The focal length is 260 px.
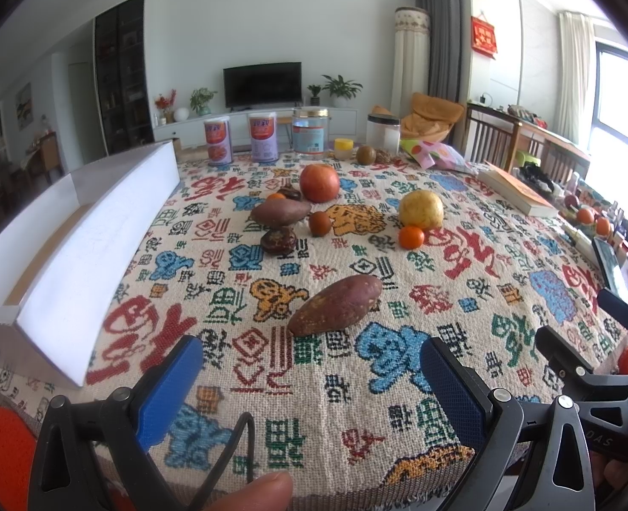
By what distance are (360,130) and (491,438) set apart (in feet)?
10.41

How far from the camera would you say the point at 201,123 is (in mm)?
2498

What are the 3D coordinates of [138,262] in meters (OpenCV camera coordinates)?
(-0.238, 0.008, 0.299)

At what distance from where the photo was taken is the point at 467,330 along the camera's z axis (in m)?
0.22

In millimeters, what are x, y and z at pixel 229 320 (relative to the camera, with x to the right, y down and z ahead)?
(-80, 61, 233)

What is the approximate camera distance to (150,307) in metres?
0.24

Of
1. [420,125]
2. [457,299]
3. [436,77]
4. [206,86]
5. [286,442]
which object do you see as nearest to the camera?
[286,442]

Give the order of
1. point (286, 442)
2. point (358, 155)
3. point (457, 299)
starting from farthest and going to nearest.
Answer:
point (358, 155), point (457, 299), point (286, 442)

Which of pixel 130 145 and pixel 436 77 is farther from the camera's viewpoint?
pixel 130 145

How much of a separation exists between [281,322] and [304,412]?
0.09 m

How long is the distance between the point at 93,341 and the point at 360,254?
1.063 ft

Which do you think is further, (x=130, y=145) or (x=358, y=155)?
(x=130, y=145)

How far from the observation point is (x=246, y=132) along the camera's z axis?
2.62m

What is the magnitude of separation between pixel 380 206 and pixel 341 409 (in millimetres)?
327

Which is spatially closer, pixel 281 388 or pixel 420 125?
pixel 281 388

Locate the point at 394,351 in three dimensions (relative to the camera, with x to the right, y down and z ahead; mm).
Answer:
(70, 81, 208)

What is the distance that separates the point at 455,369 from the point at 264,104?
310.1 centimetres

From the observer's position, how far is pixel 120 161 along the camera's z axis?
1.452ft

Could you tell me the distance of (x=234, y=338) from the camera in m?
0.22

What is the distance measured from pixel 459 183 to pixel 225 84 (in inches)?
112.85

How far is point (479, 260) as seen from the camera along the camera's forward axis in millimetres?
308

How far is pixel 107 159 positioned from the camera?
43.1cm

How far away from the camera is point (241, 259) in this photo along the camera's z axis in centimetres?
30.6
